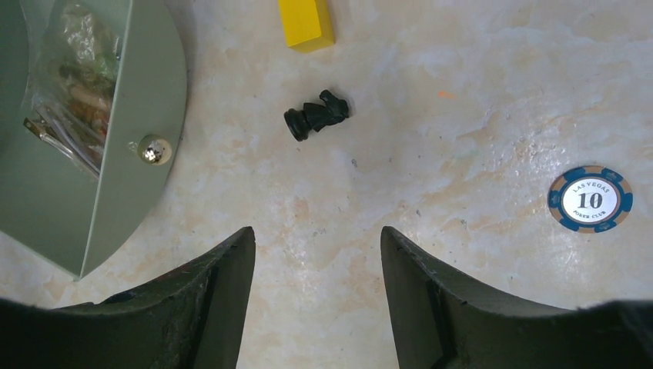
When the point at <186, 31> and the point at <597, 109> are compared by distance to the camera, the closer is the point at <597, 109>.
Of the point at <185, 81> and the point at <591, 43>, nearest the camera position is the point at <591, 43>.
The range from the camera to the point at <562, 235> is 201 millimetres.
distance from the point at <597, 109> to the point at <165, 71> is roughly 272 millimetres
